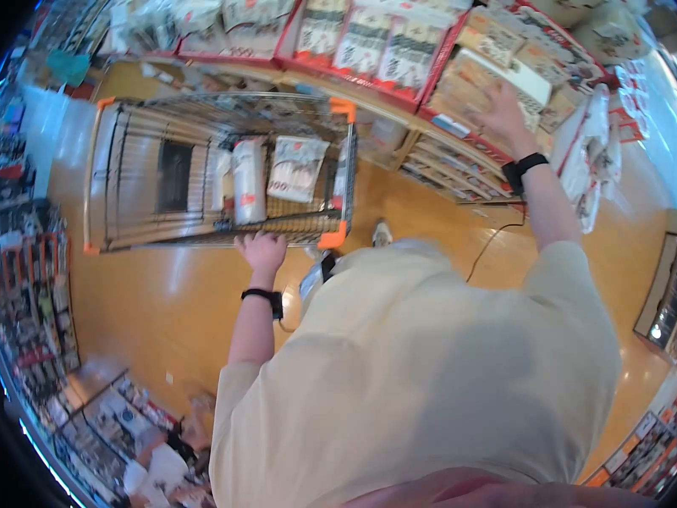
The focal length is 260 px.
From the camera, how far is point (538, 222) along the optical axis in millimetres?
356

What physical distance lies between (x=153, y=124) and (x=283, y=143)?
537 millimetres

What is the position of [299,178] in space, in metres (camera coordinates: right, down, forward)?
(-0.151, -0.287, 0.958)

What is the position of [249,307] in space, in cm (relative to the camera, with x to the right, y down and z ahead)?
(-17.8, 10.6, 48.8)

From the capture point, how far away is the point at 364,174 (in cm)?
140.7

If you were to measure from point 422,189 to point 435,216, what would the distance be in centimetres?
16.4

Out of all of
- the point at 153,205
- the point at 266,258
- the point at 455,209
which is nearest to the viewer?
the point at 266,258

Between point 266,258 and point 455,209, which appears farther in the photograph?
point 455,209

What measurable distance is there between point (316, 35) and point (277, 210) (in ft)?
2.328

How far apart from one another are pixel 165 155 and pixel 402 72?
2.740 ft

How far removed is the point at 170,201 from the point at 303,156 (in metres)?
0.546

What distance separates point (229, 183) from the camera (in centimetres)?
96.8

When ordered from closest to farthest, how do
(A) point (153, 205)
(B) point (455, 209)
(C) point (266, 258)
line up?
1. (C) point (266, 258)
2. (A) point (153, 205)
3. (B) point (455, 209)

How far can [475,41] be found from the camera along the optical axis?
384mm

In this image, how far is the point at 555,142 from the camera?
1.541 feet

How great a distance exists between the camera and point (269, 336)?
1.567 feet

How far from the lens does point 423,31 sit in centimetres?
40.9

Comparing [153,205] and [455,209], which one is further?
[455,209]

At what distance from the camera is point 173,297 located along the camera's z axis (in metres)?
1.723

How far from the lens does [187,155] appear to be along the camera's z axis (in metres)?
0.847

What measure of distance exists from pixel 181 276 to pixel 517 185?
6.458 feet

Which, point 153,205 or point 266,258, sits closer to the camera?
point 266,258

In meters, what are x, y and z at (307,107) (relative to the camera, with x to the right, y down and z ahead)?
(-0.143, -0.635, 1.001)
